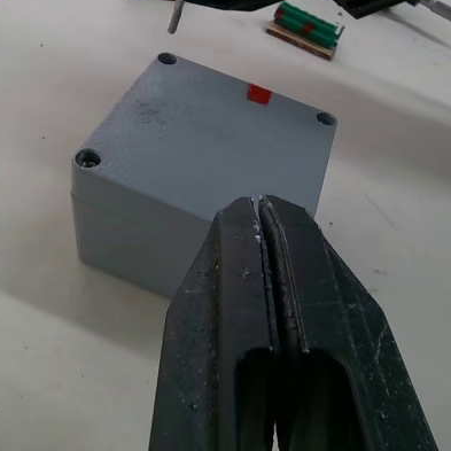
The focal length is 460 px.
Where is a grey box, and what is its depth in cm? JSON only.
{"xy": [186, 146], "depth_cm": 15.3}
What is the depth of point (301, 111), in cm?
16.7
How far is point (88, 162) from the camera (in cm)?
14.5
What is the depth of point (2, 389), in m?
0.139
